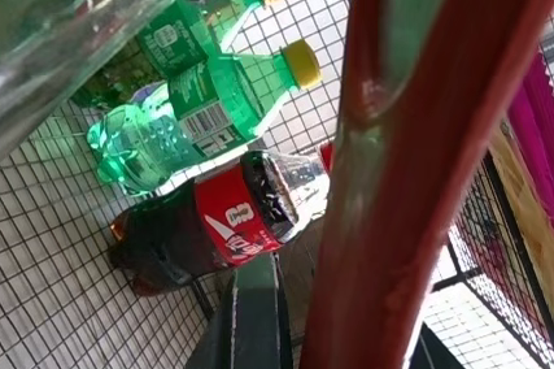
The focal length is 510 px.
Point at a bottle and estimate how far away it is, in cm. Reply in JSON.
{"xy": [219, 104], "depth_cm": 30.4}
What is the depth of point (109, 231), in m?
0.322
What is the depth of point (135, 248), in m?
0.299
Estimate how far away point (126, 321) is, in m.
0.300
